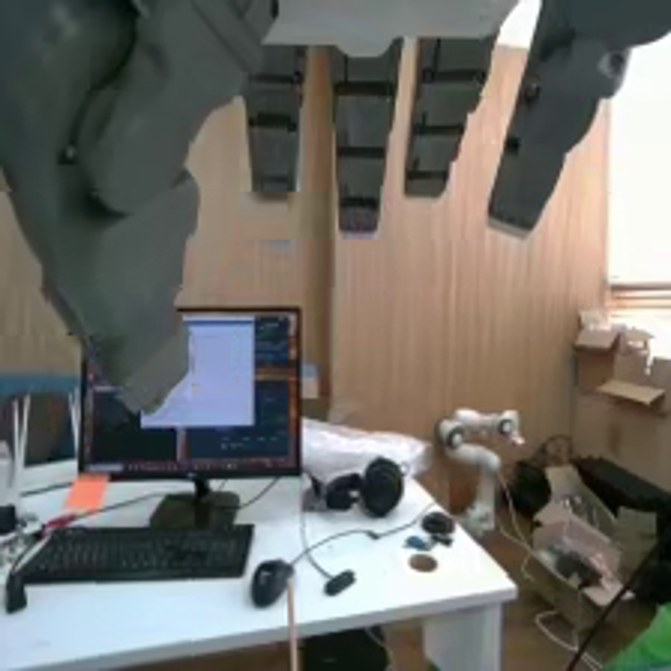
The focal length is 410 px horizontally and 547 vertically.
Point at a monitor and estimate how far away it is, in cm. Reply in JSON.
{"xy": [235, 411], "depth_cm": 102.0}
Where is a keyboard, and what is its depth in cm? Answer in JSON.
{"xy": [67, 555], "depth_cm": 83.2}
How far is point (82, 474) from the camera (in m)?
0.978
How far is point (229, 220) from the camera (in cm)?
266.1
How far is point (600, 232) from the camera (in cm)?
305.7
